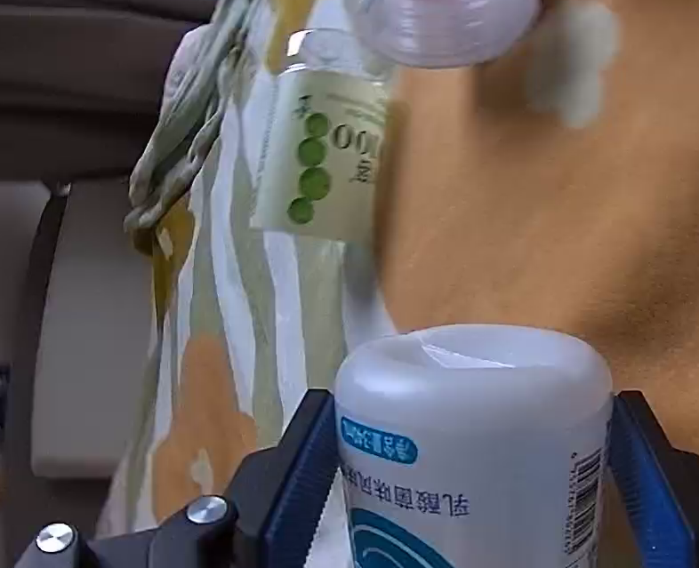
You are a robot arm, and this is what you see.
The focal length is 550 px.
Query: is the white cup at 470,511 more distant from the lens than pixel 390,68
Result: no
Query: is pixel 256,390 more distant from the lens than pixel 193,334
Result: no
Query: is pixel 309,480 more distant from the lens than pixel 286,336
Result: no
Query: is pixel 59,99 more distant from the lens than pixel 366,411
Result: yes
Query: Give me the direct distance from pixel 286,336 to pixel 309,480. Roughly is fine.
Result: 13 inches
